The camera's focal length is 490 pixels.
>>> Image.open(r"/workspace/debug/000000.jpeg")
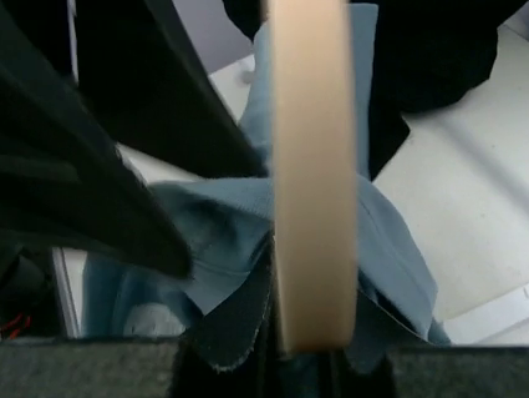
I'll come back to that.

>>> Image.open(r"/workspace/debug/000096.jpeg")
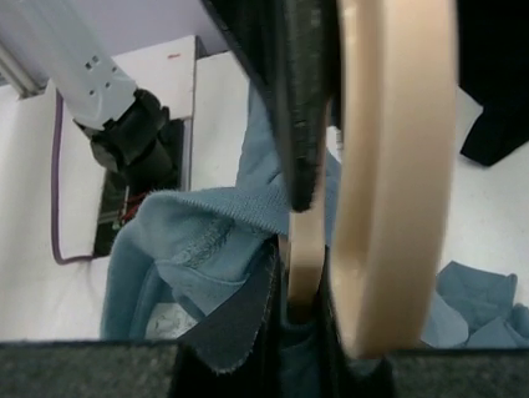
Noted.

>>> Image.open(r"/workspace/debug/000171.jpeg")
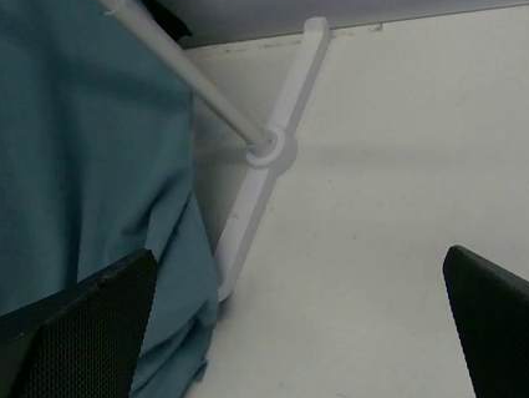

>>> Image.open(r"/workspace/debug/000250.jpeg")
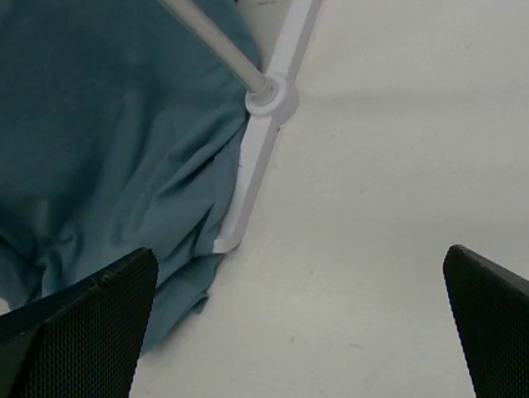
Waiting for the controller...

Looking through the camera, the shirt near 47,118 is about 55.7 cm away.
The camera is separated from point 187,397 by 49.8 cm.
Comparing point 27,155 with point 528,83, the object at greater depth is point 27,155.
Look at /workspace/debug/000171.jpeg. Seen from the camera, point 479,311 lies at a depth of 11.5 cm.
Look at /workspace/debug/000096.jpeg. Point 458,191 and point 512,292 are 13.8 cm apart.
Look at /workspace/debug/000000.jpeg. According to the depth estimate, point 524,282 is 47.7 cm from the camera.
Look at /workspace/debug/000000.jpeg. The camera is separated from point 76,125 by 11.5 cm.
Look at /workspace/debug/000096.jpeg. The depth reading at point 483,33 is 56.8 cm.
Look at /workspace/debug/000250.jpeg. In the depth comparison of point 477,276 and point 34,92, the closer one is point 477,276.
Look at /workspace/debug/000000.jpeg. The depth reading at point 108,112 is 17.8 cm.
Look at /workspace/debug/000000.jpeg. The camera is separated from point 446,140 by 60.2 cm.
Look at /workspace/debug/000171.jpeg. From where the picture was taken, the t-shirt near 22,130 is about 49.6 cm away.
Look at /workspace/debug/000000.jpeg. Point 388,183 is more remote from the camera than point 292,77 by 53.5 cm.
